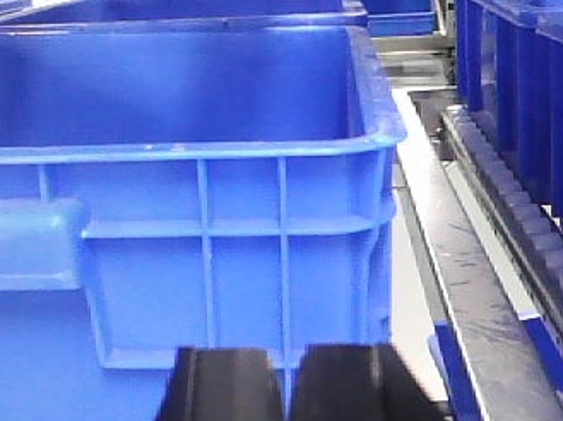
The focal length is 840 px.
**Question:** Check: pixel <166, 110> nearer than 130 cm to camera?
**Answer:** yes

**Question:** Checking: how far is pixel <204, 389> from pixel <166, 110>? Use a full sentence.
**Answer:** Going straight from pixel <204, 389> to pixel <166, 110> covers 58.3 cm.

**Question:** Length of the straight line joining pixel <218, 190> and pixel <9, 225>? Use a full sentence.
**Answer:** A straight line from pixel <218, 190> to pixel <9, 225> would be 6.6 cm long.

**Question:** Along the viewing direction, how far away is pixel <204, 389>? Use a full sentence.
**Answer:** The distance between the camera and pixel <204, 389> comes out to 10.2 cm.

